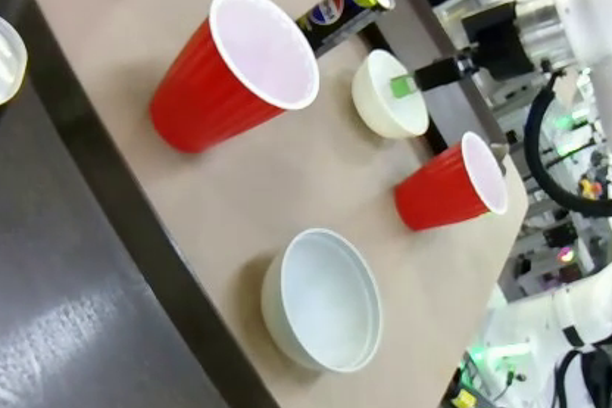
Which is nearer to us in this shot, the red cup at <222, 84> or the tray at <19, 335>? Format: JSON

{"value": "tray"}

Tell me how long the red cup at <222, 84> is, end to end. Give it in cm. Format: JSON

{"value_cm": 11.9}

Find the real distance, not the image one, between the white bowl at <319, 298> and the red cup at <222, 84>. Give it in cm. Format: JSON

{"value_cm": 20.8}

